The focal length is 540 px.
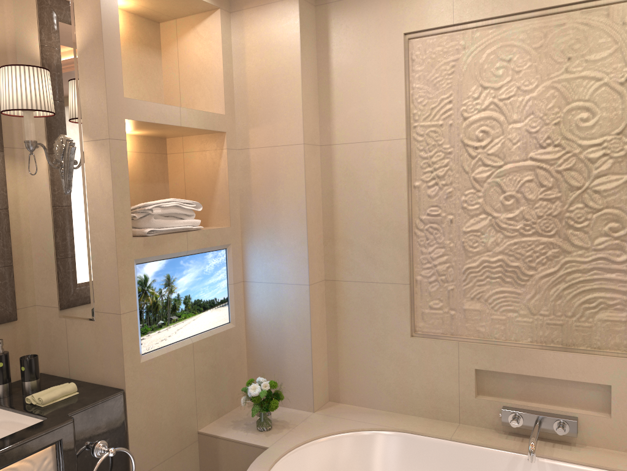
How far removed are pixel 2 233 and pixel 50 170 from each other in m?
0.30

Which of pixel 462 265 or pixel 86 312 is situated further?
pixel 462 265

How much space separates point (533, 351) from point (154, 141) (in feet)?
6.42

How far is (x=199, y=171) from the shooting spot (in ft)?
8.66

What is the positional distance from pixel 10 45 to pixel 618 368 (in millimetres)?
2651

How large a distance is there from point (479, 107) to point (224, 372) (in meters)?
1.63

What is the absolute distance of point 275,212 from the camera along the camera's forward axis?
2540 mm

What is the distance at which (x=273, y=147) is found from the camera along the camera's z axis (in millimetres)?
2514

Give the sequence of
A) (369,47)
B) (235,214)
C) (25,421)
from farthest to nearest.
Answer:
(235,214) > (369,47) > (25,421)

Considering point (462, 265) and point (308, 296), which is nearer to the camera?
point (462, 265)

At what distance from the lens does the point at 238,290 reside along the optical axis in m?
2.63

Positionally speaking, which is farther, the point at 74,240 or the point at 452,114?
the point at 452,114

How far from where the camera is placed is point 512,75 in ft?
7.07

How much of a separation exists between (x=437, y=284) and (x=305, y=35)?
49.5 inches

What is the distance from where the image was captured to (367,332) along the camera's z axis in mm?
2530

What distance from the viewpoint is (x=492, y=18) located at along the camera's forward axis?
7.10 feet

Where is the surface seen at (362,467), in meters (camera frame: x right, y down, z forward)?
(0.21, 0.98, 2.31)

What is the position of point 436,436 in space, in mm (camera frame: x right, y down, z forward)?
(509, 834, 2252)

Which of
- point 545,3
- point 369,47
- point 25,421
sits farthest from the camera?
point 369,47

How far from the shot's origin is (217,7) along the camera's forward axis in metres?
2.48

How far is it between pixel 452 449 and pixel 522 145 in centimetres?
126

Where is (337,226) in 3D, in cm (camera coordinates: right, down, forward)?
(11, -4, 256)

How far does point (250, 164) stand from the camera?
8.48ft
